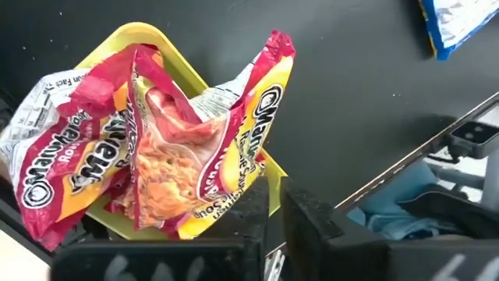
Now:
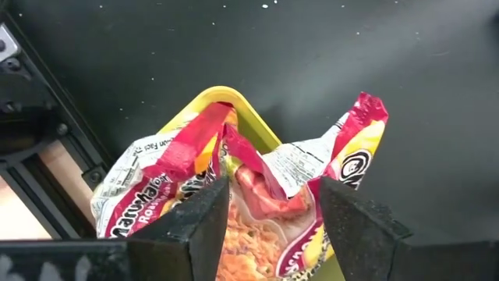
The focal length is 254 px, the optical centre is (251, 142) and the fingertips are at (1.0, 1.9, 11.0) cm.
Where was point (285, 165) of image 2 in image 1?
[208, 105]
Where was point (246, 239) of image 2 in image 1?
[166, 167]
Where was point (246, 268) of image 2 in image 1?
[170, 194]
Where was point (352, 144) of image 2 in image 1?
[265, 79]
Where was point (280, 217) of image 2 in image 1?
[191, 142]
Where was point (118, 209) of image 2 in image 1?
[32, 150]
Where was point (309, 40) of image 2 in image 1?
out of view
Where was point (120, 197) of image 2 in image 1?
[34, 139]
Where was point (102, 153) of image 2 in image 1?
[6, 98]
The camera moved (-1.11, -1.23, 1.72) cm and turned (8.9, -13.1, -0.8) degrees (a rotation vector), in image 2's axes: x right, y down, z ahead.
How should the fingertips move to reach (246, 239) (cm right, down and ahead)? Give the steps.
Same point in image 1: (166, 167)
Lens distortion: small
Without the rotation = (166, 167) rotated by (-8.9, 13.1, 0.8) degrees = (225, 205)
Parallax in y = 205 − 239 = -34 px
Pixels from centre = 205 − 142 = 63 px
Depth = (focal length × move down − pixels from centre × move ahead) ÷ parallax = (254 × (-1.23) − 63 × 1.72) ÷ (-34) = (-312.42 − 108.36) ÷ (-34) = -420.78 ÷ (-34) = 12.4 cm
Right of the camera = (x − centre x) × depth ÷ focal length = (246 − 251) × 12.4 ÷ 254 = -0.2 cm
Down from the camera = (y − centre y) × depth ÷ focal length = (239 − 142) × 12.4 ÷ 254 = 4.7 cm
From the fingertips = (right, down, depth) − fingertips = (-0.2, 4.7, 12.4) − (1.0, 1.9, 11.0) = (-1.2, 2.8, 1.4) cm
Between the fingers? no
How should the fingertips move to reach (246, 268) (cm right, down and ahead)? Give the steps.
Same point in image 1: (170, 194)
Lens distortion: small
Without the rotation = (170, 194) rotated by (-8.9, 13.1, 0.8) degrees = (228, 233)
Parallax in y = 233 − 268 = -35 px
Pixels from centre = 233 − 142 = 91 px
Depth = (focal length × move down − pixels from centre × move ahead) ÷ parallax = (254 × (-1.23) − 91 × 1.72) ÷ (-35) = (-312.42 − 156.52) ÷ (-35) = -468.94 ÷ (-35) = 13.4 cm
Right of the camera = (x − centre x) × depth ÷ focal length = (246 − 251) × 13.4 ÷ 254 = -0.3 cm
Down from the camera = (y − centre y) × depth ÷ focal length = (268 − 142) × 13.4 ÷ 254 = 6.6 cm
From the fingertips = (right, down, depth) − fingertips = (-0.3, 6.6, 13.4) − (1.0, 1.9, 11.0) = (-1.3, 4.7, 2.4) cm
Between the fingers? no
